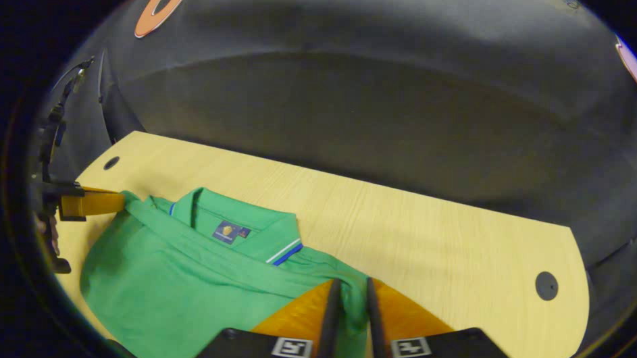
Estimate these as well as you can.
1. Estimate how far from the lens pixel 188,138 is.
~0.413 m
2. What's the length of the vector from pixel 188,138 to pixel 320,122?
~0.322 m
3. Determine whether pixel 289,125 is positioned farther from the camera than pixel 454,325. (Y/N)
Y
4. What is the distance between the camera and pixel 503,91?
~0.151 m
